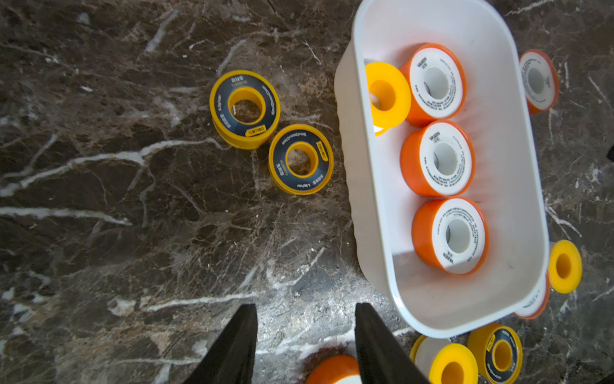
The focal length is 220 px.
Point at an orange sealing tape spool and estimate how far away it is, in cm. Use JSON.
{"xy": [433, 72], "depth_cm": 21.8}
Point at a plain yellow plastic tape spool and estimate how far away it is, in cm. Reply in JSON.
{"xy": [387, 83], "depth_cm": 19.7}
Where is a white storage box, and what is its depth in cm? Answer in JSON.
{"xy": [446, 304], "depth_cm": 18.0}
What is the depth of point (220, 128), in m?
0.164
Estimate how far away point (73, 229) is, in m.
0.150
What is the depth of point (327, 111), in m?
0.209
